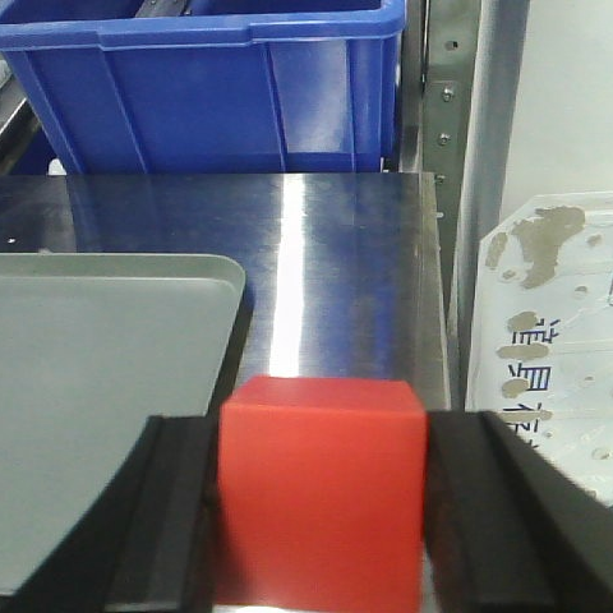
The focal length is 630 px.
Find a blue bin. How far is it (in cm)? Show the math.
Pixel: (238, 86)
Opposite edges: (24, 86), (395, 86)
Span in the image = 395 - 24 = 371 px
True span ≈ 31.3 cm
Distance from the camera = focal length × true span / span in the image = 630 × 31.3 / 371 = 53.2 cm
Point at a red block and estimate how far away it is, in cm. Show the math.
Pixel: (321, 466)
Opposite edges: (220, 492), (422, 497)
Span in the image = √((422 - 220)² + (497 - 492)²) = 202 px
True span ≈ 3.2 cm
Distance from the camera = focal length × true span / span in the image = 630 × 3.2 / 202 = 10.0 cm
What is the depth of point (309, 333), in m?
0.412
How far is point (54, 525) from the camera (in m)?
0.310
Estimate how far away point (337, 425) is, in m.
0.098
